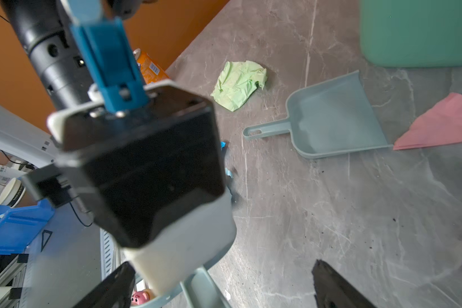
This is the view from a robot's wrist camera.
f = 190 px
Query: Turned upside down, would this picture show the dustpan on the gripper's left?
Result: Yes
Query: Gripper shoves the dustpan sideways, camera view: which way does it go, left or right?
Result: Right
